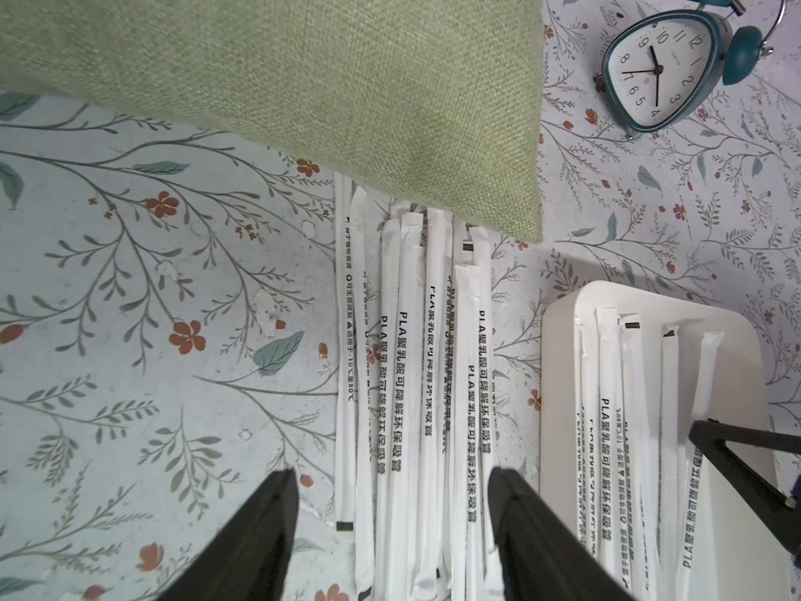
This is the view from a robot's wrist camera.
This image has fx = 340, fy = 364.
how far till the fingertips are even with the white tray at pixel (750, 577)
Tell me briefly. Still 7.2 cm.
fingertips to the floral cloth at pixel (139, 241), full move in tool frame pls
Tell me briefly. Estimate: 14.7 cm left, 2.9 cm up and 12.0 cm forward.
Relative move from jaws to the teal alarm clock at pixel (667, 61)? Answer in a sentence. Head 22.3 cm right, 12.6 cm up and 27.1 cm forward.
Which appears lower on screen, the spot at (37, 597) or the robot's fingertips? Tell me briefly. In the shot, the spot at (37, 597) appears lower than the robot's fingertips.
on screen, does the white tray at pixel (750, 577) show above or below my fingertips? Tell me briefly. The white tray at pixel (750, 577) appears below the fingertips in the image.
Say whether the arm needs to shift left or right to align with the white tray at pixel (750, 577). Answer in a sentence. That's right.
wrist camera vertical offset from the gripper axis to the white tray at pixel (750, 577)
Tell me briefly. Roughly 19.8 cm down.
